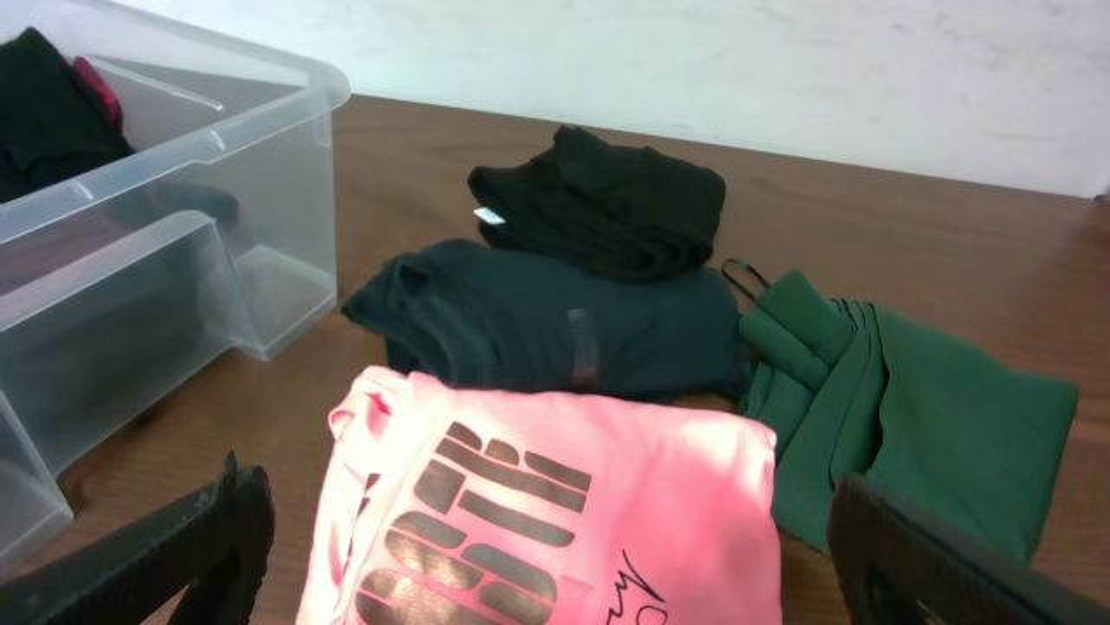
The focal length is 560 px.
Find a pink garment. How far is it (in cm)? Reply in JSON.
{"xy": [561, 509], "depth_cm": 20.9}
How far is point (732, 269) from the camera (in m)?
0.420
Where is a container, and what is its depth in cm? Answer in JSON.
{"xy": [167, 252], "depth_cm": 24.9}
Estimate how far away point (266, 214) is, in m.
0.278
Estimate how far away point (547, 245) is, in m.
0.380
